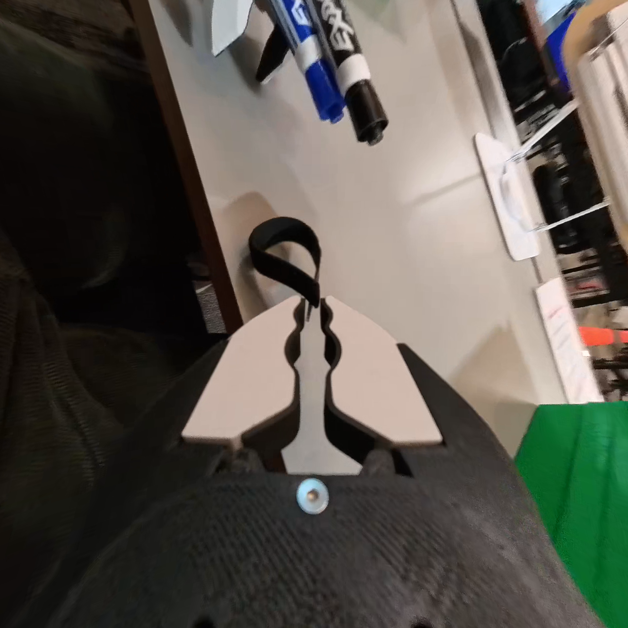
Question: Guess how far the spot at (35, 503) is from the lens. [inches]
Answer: about 5.2 in

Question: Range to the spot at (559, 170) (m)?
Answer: about 1.813 m

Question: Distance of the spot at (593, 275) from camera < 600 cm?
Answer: yes

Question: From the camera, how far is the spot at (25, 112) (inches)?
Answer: about 6.7 in

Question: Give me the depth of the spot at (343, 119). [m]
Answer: about 0.246 m

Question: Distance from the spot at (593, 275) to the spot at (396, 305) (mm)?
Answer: about 4458 mm

